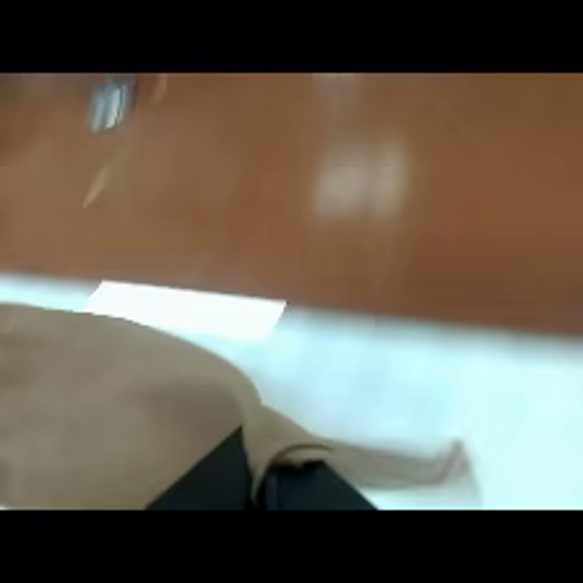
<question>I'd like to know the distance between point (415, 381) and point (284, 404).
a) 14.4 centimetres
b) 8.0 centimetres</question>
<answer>a</answer>
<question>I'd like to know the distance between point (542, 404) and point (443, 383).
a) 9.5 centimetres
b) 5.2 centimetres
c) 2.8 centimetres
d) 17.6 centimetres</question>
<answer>a</answer>
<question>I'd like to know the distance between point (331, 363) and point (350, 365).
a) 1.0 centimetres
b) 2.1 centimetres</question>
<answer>b</answer>
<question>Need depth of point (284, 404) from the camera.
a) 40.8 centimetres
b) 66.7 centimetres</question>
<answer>b</answer>
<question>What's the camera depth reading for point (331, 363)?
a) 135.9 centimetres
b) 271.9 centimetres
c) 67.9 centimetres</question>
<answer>c</answer>
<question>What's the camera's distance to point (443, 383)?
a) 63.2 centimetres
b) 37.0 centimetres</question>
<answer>a</answer>
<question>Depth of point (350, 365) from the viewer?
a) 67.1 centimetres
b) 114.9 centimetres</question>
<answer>a</answer>
